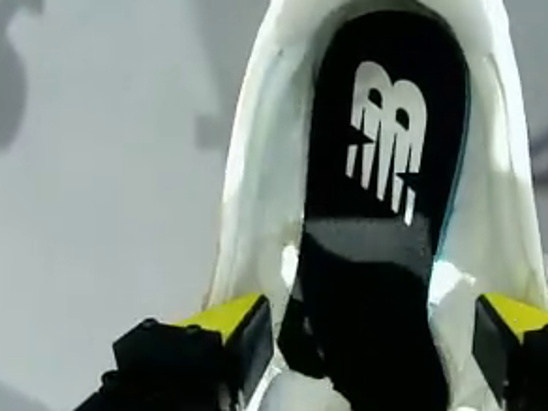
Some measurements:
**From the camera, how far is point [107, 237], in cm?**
~23 cm.

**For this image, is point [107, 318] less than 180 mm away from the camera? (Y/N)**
N.

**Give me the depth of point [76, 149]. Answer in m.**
~0.22 m.

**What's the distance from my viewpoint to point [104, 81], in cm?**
~20 cm.

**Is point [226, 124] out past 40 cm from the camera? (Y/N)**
N.

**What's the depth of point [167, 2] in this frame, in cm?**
~18 cm.

